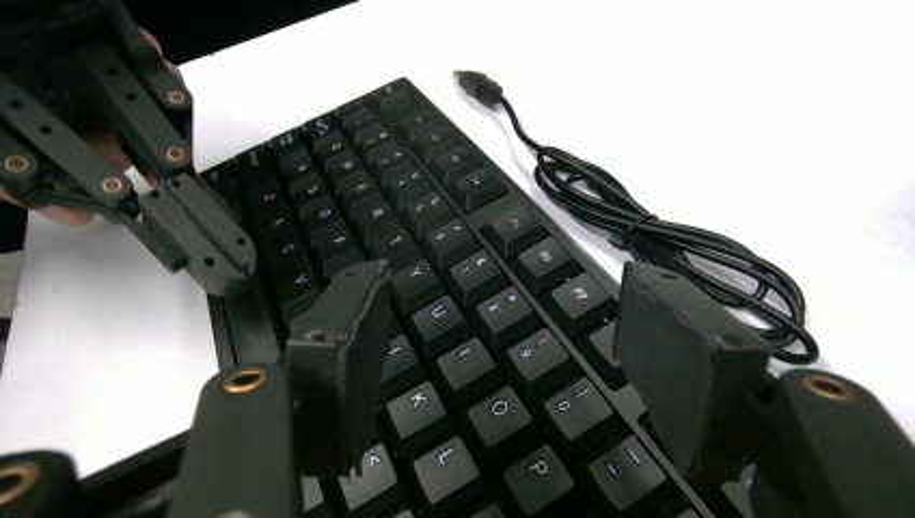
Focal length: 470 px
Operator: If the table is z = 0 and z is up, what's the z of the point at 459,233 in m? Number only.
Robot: 0.021
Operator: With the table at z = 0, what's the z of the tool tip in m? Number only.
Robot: 0.055
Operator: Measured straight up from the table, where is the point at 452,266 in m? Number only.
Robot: 0.018
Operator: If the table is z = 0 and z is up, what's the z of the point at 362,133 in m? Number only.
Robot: 0.020
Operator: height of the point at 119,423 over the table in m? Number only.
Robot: 0.000
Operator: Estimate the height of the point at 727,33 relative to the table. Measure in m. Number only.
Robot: 0.000
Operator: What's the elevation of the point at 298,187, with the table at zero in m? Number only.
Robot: 0.018
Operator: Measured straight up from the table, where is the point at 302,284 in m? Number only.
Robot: 0.019
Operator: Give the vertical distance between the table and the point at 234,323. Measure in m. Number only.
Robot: 0.016
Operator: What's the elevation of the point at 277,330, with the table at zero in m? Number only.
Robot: 0.016
